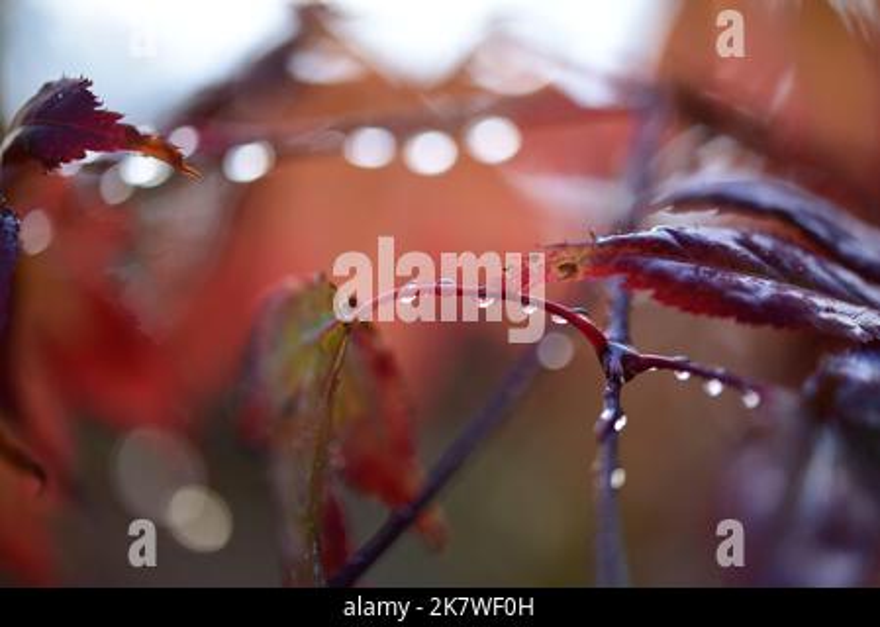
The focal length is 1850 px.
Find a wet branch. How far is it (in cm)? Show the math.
Position in the image: (443, 469)
Opposite edges: (342, 586), (536, 353)
Span in the image = √((536 − 342)² + (586 − 353)²) = 303 px
True span ≈ 4.9 cm
Depth = focal length × true span ÷ span in the image = 1850 × 4.9 ÷ 303 = 29.9 cm
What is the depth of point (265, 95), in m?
0.400
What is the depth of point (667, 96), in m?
0.371
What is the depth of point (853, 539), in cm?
34.7
